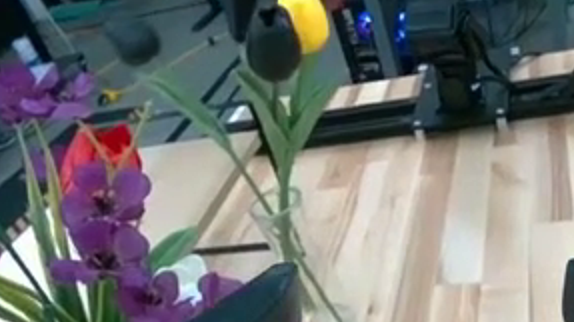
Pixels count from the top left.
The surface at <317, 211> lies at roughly 77.2 cm from the camera.
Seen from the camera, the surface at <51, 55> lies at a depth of 463.7 cm.
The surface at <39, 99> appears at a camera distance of 29.9 cm.
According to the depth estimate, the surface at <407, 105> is 89.1 cm from the camera.
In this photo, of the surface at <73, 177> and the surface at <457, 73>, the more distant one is the surface at <457, 73>.
